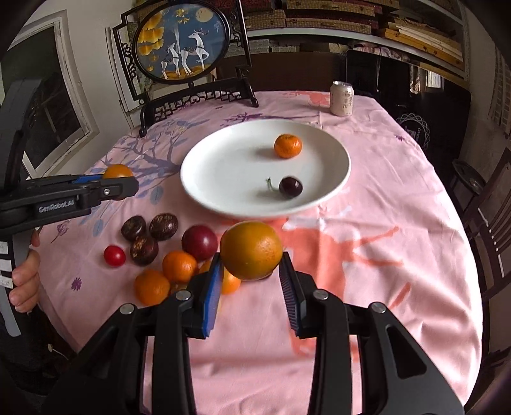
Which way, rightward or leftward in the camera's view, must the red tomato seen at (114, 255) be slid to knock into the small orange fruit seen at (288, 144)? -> Rightward
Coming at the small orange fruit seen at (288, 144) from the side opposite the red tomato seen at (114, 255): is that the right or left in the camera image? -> Right
